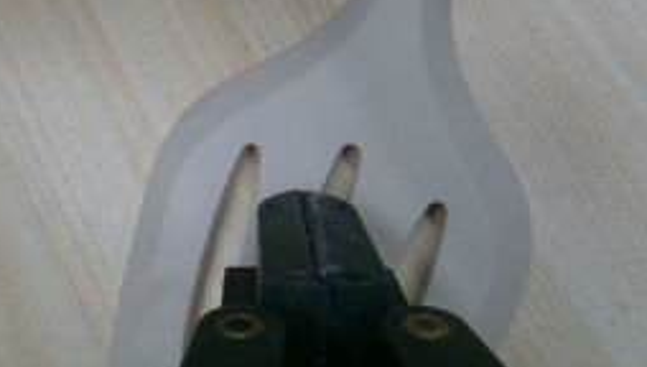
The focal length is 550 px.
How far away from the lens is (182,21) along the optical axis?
12.2cm

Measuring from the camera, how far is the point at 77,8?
4.86 inches

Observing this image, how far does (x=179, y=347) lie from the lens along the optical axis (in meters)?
0.111

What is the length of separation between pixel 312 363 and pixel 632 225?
73 millimetres

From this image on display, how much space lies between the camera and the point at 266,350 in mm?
64

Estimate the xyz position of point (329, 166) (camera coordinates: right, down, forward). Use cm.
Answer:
(0.1, -0.3, 11.6)

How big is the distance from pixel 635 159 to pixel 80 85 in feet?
0.383

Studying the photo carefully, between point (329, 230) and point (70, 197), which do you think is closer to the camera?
point (329, 230)

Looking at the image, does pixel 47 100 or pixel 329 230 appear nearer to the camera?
pixel 329 230

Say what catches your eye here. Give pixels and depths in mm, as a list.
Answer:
- blade (375, 90): 119 mm

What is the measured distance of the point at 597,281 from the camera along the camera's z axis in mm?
112

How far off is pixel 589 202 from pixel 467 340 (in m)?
0.058

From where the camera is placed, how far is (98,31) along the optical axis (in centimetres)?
12.2

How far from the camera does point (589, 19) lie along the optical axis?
4.74 inches

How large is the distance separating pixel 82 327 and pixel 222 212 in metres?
0.039

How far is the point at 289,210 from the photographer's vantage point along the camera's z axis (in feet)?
0.307

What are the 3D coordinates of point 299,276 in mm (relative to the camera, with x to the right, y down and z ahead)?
(-4, 13, 76)

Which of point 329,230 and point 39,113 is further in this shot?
point 39,113
